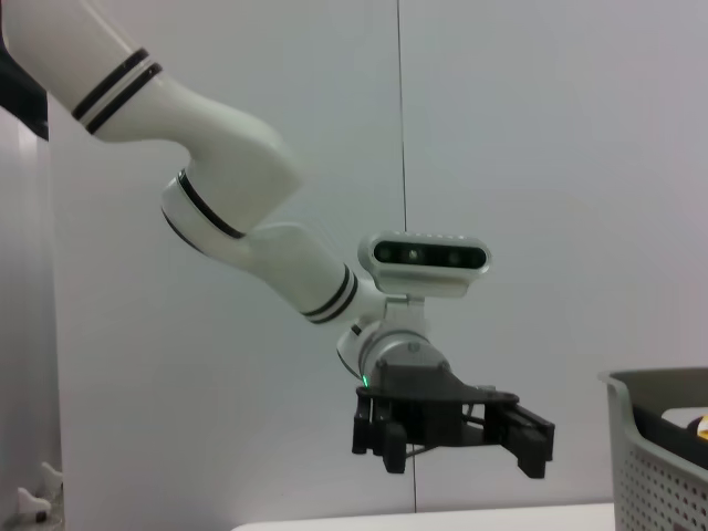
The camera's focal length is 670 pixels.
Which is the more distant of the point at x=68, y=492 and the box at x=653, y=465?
The point at x=68, y=492.

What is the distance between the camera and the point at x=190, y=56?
About 75.4cm.

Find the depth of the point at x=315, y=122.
About 77.0cm.

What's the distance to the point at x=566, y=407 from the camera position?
About 81.1cm.

